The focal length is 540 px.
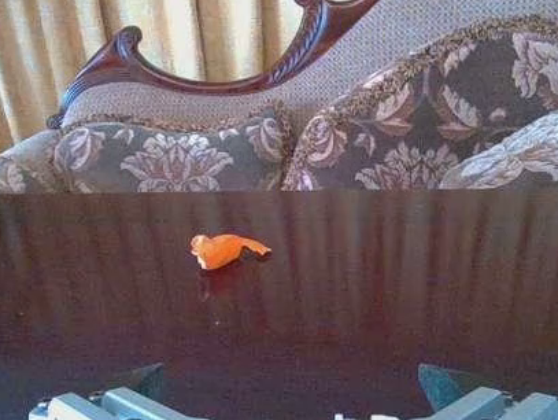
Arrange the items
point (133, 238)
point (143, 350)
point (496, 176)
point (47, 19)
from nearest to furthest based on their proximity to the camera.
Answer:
1. point (143, 350)
2. point (133, 238)
3. point (496, 176)
4. point (47, 19)

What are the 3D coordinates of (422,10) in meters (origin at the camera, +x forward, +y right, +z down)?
(1.519, 0.393, -0.545)

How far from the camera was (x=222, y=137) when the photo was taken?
1.556 meters

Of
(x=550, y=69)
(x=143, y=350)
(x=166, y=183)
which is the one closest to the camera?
(x=143, y=350)

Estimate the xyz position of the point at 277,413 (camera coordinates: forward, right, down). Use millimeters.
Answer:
(277, -1, 108)

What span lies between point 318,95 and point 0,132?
1.651 metres

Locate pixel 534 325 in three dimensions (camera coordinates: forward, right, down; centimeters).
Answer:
(32.8, 15.7, 7.1)

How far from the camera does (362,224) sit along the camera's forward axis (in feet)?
1.550

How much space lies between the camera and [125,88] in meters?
1.729

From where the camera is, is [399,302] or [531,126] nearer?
[399,302]

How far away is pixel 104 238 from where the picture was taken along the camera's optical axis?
19.09 inches

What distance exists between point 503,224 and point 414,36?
1.190 m

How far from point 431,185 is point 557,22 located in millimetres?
480

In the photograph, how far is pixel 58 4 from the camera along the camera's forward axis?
2.238 metres

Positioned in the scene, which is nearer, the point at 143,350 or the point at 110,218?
the point at 143,350

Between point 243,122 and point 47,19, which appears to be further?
point 47,19

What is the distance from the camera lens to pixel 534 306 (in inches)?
13.61

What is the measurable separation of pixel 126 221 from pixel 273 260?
0.172 m

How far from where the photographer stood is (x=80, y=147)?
1.550 m

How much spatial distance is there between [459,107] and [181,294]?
3.757ft

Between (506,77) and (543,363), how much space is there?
3.849 feet

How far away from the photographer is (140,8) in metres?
2.216

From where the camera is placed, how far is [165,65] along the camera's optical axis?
7.447ft
